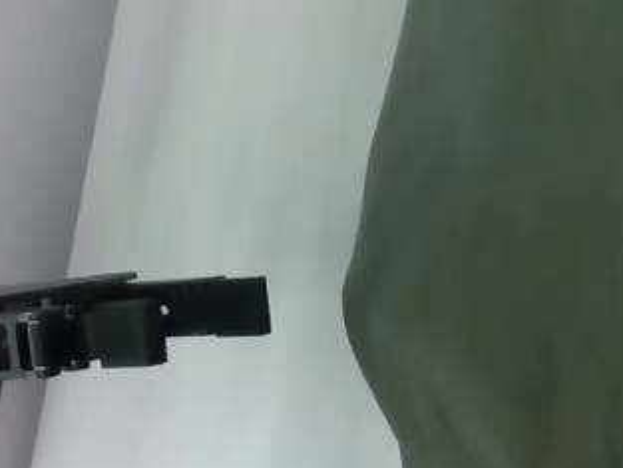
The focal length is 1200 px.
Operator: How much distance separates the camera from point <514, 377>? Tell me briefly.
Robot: Roughly 34.3 cm.
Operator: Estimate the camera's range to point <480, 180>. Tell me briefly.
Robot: Roughly 36.9 cm.
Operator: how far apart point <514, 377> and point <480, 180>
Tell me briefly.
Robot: About 6.4 cm apart.
